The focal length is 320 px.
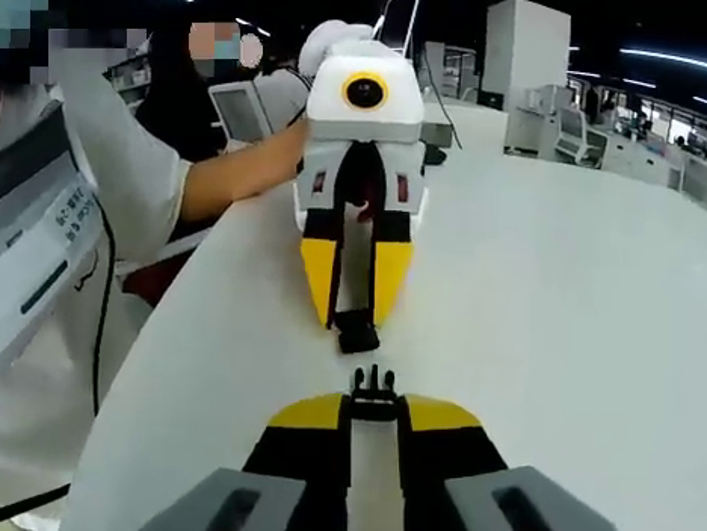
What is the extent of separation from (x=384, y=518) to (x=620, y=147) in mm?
3195

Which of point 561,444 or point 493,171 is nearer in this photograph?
point 561,444

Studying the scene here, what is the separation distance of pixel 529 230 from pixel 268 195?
0.303m

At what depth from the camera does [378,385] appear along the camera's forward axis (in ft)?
0.474

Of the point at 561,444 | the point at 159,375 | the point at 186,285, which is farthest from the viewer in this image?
the point at 186,285

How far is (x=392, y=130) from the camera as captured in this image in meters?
0.194

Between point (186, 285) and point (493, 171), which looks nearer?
point (186, 285)

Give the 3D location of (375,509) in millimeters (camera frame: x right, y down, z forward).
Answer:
(7, 95, 97)

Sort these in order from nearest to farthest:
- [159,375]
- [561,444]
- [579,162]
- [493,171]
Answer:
[561,444], [159,375], [493,171], [579,162]

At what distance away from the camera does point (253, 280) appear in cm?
22.3

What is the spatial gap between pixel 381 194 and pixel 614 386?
195 millimetres

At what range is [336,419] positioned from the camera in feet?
0.292

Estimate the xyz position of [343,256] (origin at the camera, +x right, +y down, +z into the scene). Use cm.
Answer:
(-0.8, -0.7, 25.4)

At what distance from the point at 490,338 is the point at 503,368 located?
2.5cm

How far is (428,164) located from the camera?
0.495m

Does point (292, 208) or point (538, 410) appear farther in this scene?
point (292, 208)

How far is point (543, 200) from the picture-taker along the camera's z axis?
0.398 meters

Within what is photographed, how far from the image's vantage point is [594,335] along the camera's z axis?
0.567 ft

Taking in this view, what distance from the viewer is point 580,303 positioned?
0.203 m

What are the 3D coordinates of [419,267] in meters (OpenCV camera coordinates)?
(0.051, 0.001, 0.243)

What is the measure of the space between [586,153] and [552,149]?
58.5cm

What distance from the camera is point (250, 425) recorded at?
128mm

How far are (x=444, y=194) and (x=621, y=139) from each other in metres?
2.905
